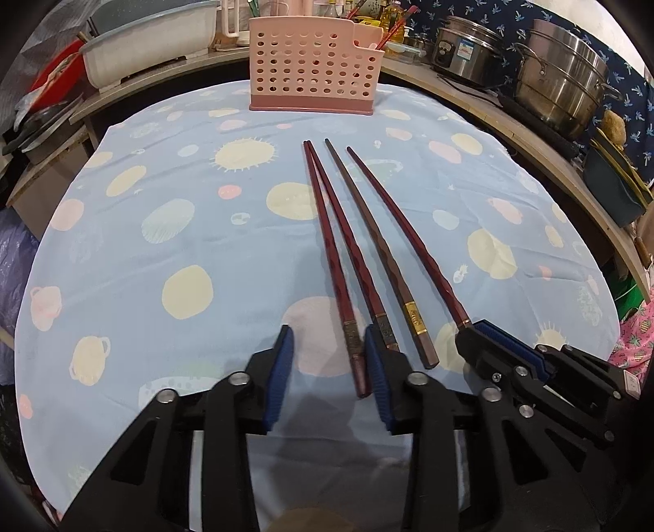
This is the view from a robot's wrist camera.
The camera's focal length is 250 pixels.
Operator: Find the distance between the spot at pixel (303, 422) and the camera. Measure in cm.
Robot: Around 10.2 cm.
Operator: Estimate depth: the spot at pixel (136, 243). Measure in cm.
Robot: The spot at pixel (136, 243) sits about 15.1 cm away.
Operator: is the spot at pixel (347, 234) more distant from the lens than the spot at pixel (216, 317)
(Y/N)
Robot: Y
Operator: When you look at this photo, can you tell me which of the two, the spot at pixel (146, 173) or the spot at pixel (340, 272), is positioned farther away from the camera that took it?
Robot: The spot at pixel (146, 173) is further away.
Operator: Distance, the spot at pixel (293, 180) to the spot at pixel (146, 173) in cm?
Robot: roughly 16.5 cm
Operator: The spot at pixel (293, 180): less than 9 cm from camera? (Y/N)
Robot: N
